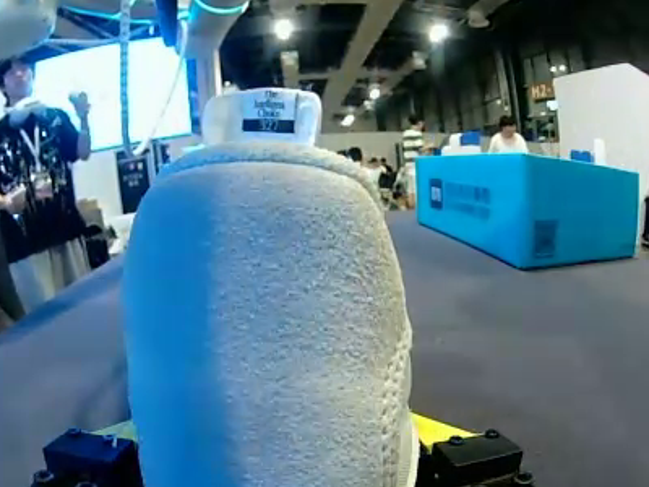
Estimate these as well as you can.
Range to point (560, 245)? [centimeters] The depth is 37.4 centimeters.
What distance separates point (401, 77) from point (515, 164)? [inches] Around 288.7 inches.
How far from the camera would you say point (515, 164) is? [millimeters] It's 368 millimeters away.
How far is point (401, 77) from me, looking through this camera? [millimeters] Approximately 6639 millimeters.
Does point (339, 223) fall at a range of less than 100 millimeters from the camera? Yes
